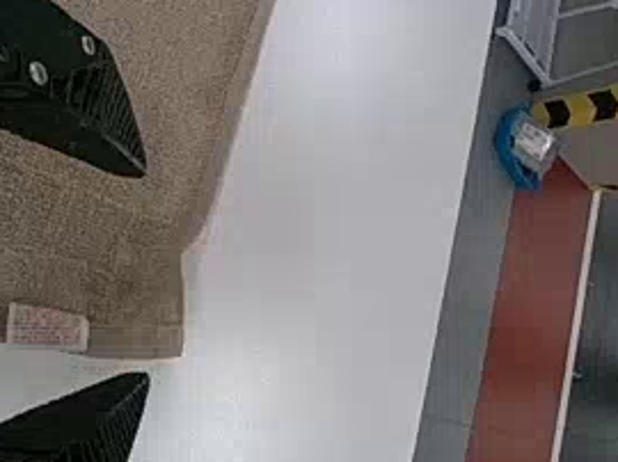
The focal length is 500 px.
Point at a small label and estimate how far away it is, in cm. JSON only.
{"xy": [46, 328], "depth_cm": 20.1}
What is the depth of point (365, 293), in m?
0.357
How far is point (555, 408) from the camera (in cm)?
254.3
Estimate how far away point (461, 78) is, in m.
0.422
